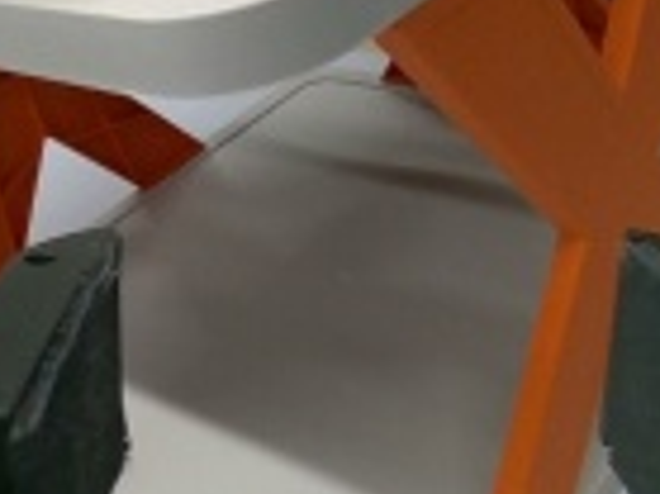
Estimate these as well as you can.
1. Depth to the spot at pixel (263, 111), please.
Approx. 0.48 m
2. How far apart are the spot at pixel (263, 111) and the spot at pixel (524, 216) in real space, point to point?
Approx. 0.15 m
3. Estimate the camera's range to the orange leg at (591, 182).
Approx. 0.22 m
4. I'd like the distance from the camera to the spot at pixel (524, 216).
Approx. 0.37 m
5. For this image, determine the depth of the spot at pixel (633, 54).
Approx. 0.22 m
